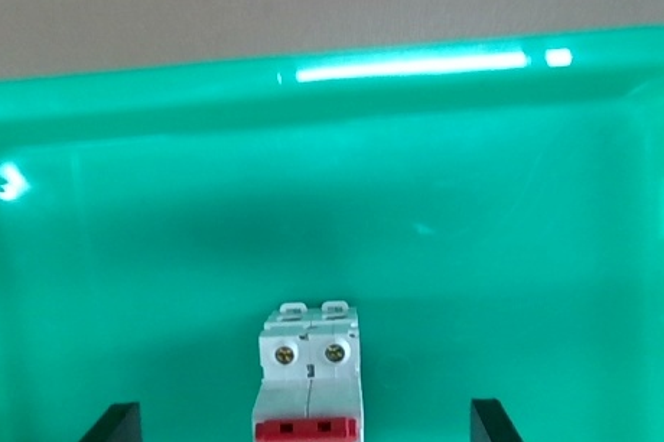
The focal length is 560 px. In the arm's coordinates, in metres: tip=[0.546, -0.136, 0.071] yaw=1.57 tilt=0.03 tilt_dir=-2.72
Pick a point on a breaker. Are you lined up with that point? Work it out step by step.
Breaker: at (309, 438)
Going straight down, the gripper lands at: (313, 357)
Gap right in the picture: about 0.000 m
Gap up in the picture: about -0.016 m
Picture right, in the arm's axes = (cos(yaw), sin(yaw)) = (cos(1.57), sin(1.57)) = (0.001, 1.000)
Picture up, in the arm's axes = (-sin(yaw), cos(yaw)) = (-1.000, 0.001)
Move = gap right * picture right + gap up * picture up = 0.000 * (0.001, 1.000) + (-0.016) * (-1.000, 0.001) = (0.016, 0.000) m
New position = tip + move = (0.546, -0.136) + (0.016, 0.000) = (0.562, -0.136) m
Distance to move = sqrt(0.016^2 + 0.000^2) = 0.016 m
Lined up (within 0.02 m)? 0.016 < 0.02, so yes
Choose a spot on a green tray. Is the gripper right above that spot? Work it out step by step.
Green tray: at (527, 221)
Going straight down, the gripper lands at: (313, 357)
Gap right in the picture: about 0.089 m
Gap up in the picture: about 0.045 m
Picture right, in the arm's axes = (cos(yaw), sin(yaw)) = (cos(1.57), sin(1.57)) = (0.001, 1.000)
Picture up, in the arm's axes = (-sin(yaw), cos(yaw)) = (-1.000, 0.001)
Move = gap right * picture right + gap up * picture up = 0.089 * (0.001, 1.000) + 0.045 * (-1.000, 0.001) = (-0.045, 0.089) m
New position = tip + move = (0.546, -0.136) + (-0.045, 0.089) = (0.501, -0.047) m
Distance to move = sqrt((-0.045)^2 + 0.089^2) = 0.100 m
Lined up (within 0.02 m)? 0.100 >= 0.02, so no
